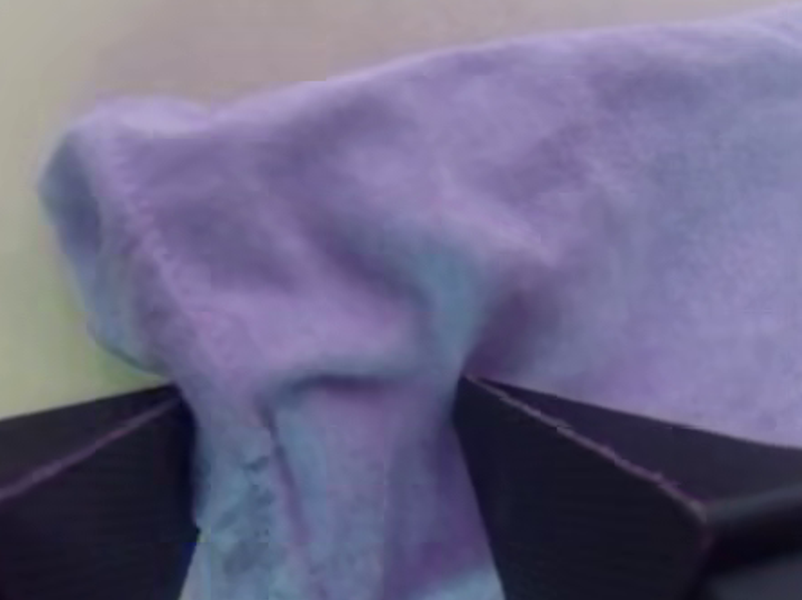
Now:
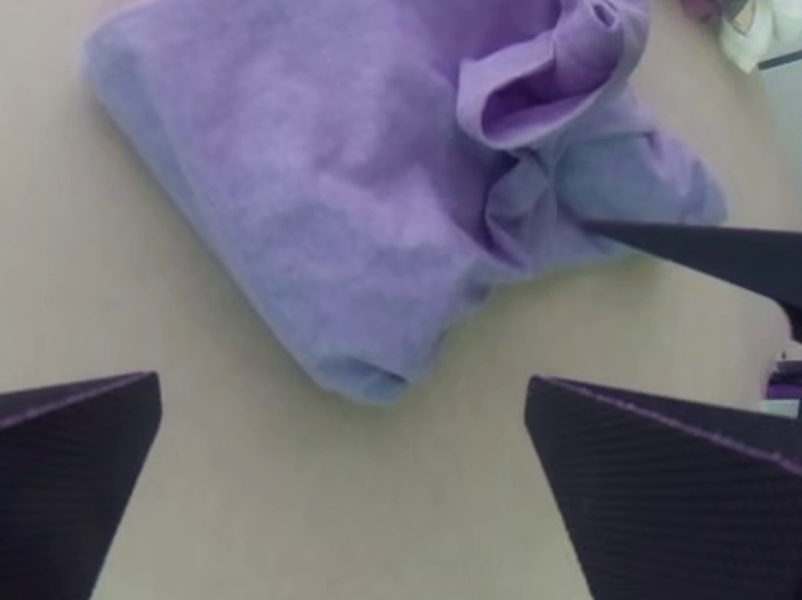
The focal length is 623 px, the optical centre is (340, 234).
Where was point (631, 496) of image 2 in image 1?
on the gripper
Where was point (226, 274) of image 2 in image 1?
out of view
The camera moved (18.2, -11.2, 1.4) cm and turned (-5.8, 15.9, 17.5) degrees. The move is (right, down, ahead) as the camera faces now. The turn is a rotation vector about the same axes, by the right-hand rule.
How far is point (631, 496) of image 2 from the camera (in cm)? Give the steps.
Match in image 1: it moves with the camera, so can't triangulate
Depth ≈ 7.3 cm
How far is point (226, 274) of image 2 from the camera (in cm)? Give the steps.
Match in image 1: out of view, so can't triangulate
Depth ≈ 21.7 cm
